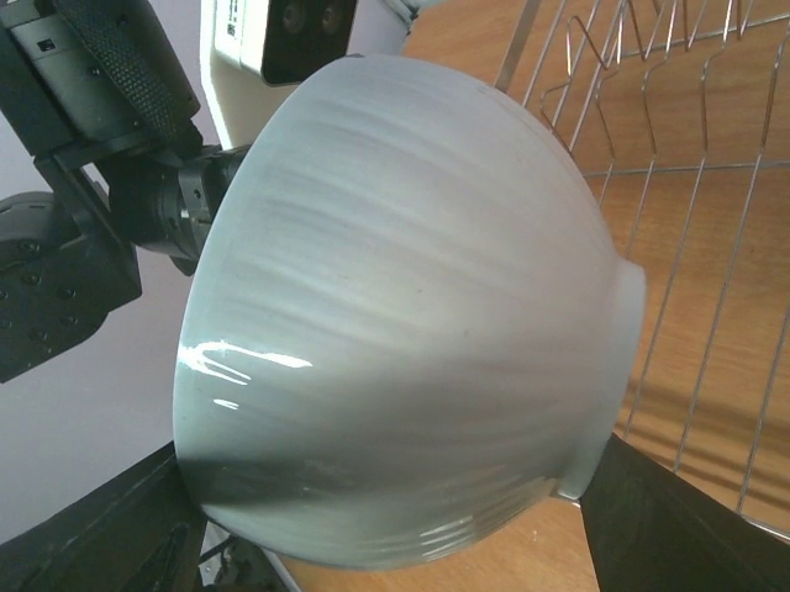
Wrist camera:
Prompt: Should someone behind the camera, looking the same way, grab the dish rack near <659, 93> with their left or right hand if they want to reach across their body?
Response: left

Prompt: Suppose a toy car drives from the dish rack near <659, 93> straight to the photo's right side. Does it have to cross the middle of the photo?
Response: no

